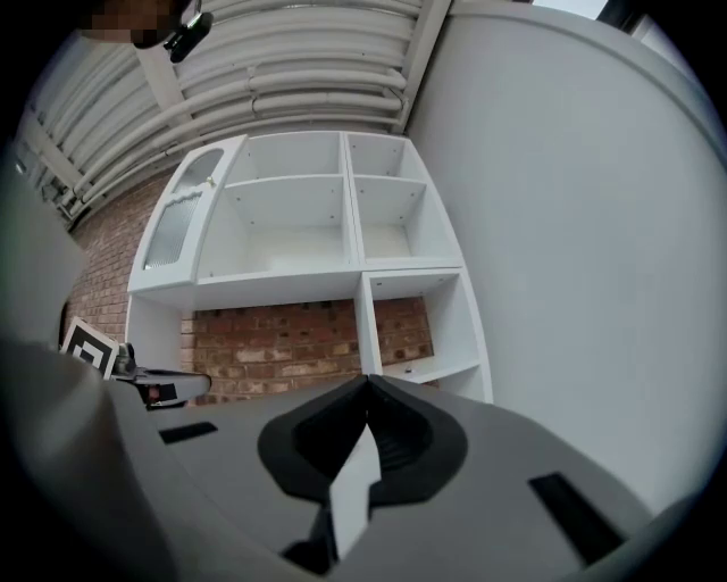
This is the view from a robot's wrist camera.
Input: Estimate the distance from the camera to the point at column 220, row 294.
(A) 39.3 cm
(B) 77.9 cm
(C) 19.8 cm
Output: A
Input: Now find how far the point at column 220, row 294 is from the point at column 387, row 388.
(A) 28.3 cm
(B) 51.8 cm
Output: B
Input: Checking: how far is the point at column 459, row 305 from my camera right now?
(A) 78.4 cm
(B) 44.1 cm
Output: B
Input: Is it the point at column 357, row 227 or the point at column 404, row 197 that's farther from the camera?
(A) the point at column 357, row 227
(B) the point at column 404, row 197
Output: B
